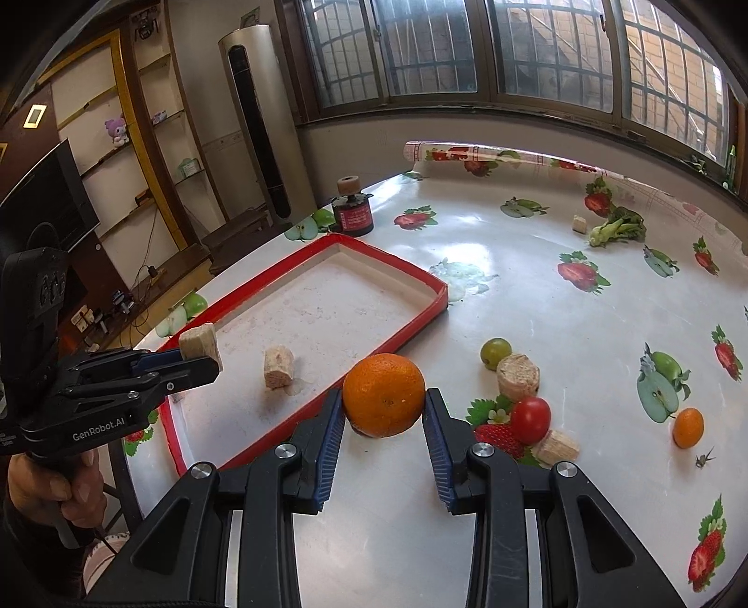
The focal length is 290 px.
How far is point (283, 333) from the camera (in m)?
0.301
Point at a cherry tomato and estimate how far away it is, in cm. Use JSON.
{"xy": [531, 418], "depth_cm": 17.1}
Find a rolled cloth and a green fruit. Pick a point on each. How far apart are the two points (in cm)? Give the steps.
Rolled cloth: pixel (468, 152), depth ≈ 46.0 cm
Green fruit: pixel (497, 352), depth ≈ 21.9 cm
Gap across the image ≈ 35.3 cm
Depth gap = 46.0 - 21.9 = 24.1 cm
Total distance = sqrt(gap across the image^2 + depth gap^2) = sqrt(35.3^2 + 24.1^2) = 42.7 cm
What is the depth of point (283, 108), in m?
1.443
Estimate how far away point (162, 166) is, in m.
1.259
